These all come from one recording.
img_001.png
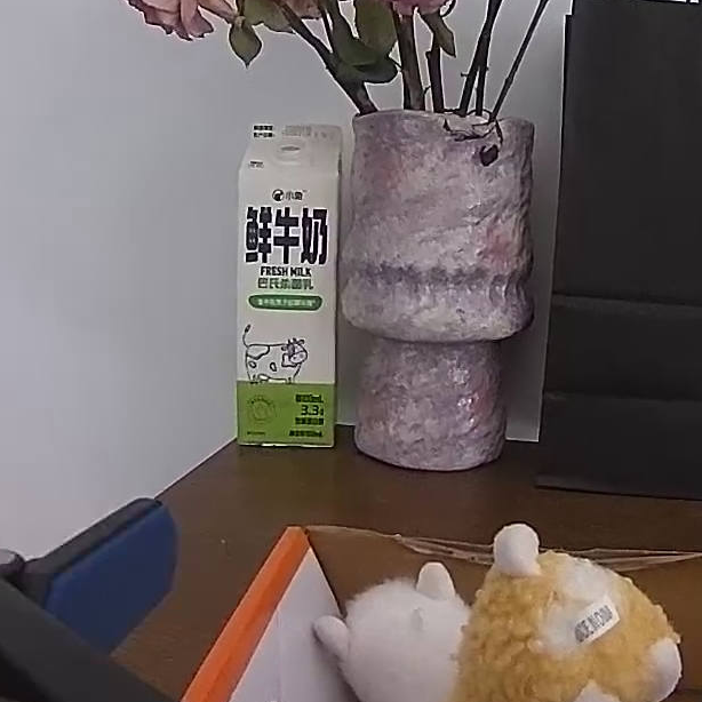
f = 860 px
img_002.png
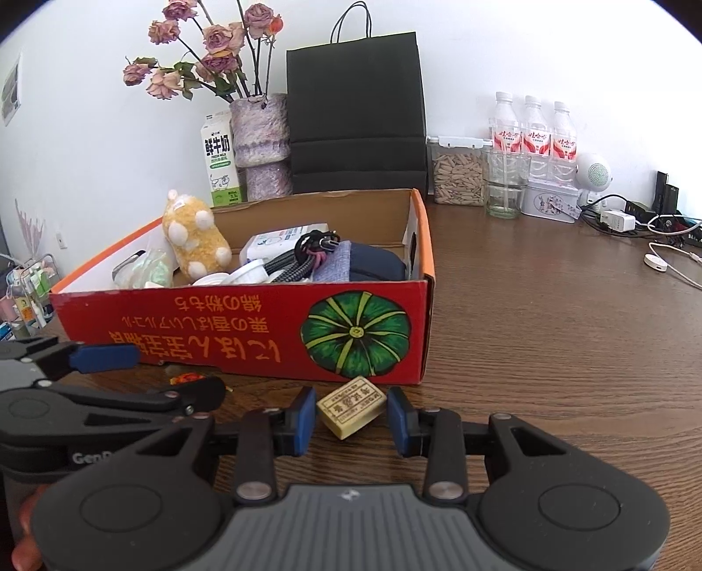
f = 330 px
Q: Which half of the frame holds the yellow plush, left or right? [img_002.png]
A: Left
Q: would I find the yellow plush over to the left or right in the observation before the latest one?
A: Right
